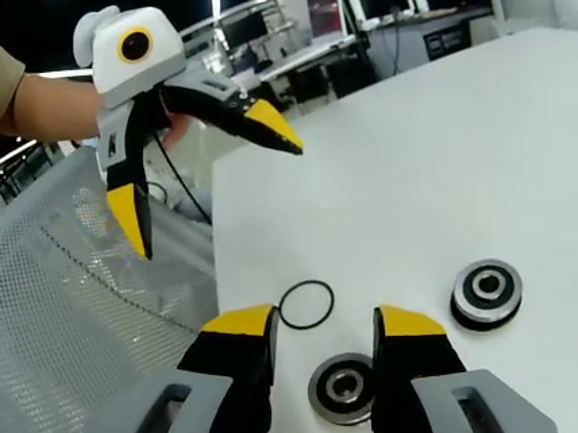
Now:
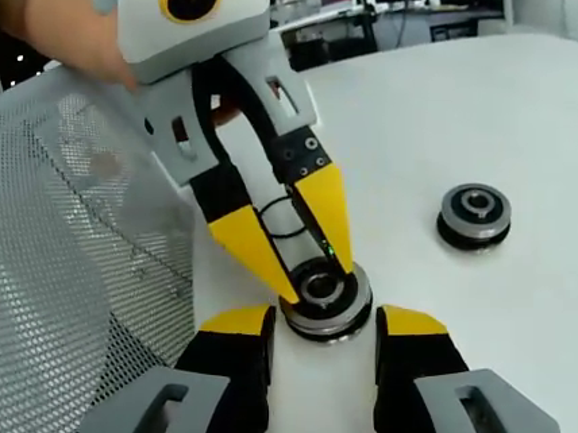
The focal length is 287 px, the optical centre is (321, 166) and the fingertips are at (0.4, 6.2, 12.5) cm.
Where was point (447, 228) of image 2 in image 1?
[460, 313]
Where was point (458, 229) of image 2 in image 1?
[470, 315]
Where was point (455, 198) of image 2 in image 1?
[467, 283]
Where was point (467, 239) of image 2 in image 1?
[480, 323]
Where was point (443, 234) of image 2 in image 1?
[456, 316]
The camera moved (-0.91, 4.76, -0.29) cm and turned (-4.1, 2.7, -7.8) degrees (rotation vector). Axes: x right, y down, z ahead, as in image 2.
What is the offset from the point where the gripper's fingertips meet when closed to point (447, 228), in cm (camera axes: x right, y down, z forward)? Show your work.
Match in image 1: (460, 313)
Lens distortion: too large to triangulate
Depth by eye ~ 14.2 cm
Right of the camera ~ 6.9 cm
Down from the camera ~ 3.4 cm
Offset = (right, down, depth) - fingertips = (6.9, 3.4, 14.2) - (0.4, 6.2, 12.5) = (6.5, -2.8, 1.7) cm
Would closing now pinch that exact spot? no
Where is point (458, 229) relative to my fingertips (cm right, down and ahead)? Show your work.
Match in image 1: (470, 315)
Lens distortion: too large to triangulate
Depth by eye ~ 13.5 cm
Right of the camera ~ 7.2 cm
Down from the camera ~ 3.3 cm
Offset = (right, down, depth) - fingertips = (7.2, 3.3, 13.5) - (0.4, 6.2, 12.5) = (6.8, -2.9, 1.0) cm
Would closing now pinch that exact spot? no
